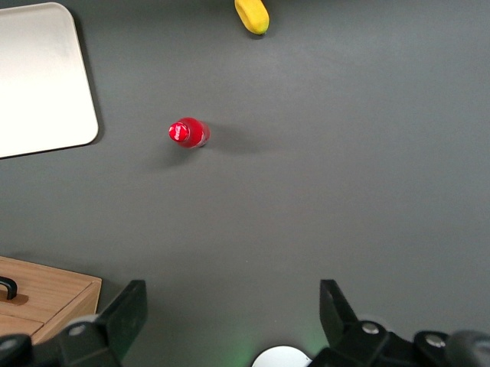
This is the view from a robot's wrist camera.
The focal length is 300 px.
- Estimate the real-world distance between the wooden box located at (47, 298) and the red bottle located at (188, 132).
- The wooden box located at (47, 298) and the red bottle located at (188, 132) are 0.421 m apart.
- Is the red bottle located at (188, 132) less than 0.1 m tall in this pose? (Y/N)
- N
